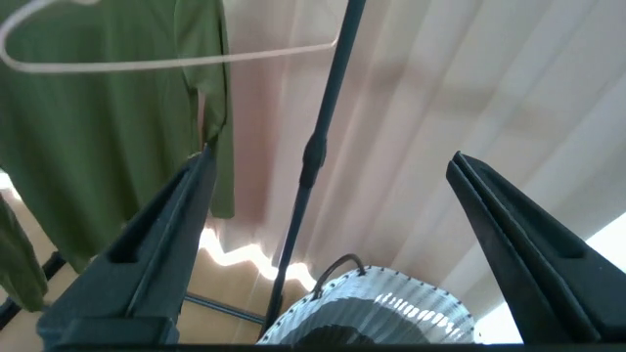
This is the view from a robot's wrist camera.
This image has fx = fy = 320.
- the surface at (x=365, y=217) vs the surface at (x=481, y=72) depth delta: 0.309 meters
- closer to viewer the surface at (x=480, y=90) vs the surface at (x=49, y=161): the surface at (x=49, y=161)
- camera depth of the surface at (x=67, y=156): 0.545 meters
